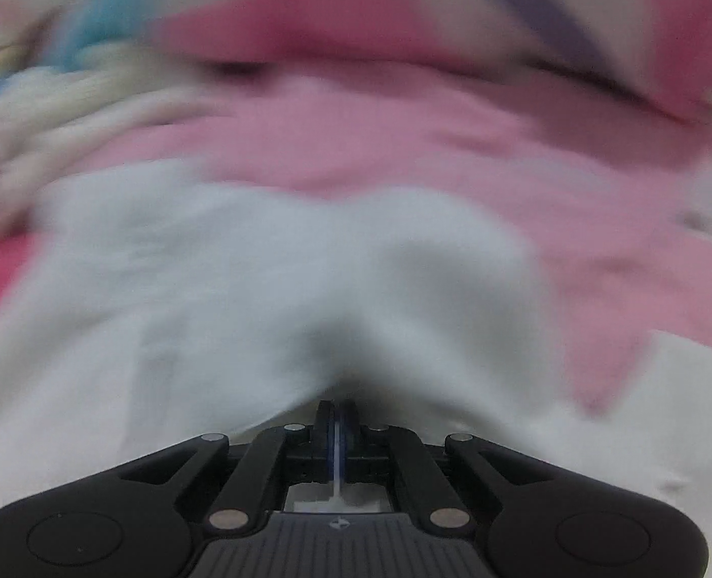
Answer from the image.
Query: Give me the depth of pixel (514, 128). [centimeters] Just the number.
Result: 21.4
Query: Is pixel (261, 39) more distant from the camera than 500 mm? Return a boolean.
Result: False
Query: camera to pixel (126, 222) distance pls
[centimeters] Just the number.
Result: 18.2
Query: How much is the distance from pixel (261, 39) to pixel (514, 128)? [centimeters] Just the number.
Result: 24.1
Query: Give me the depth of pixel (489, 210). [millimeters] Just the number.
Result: 177
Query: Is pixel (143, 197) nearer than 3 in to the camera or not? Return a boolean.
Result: False
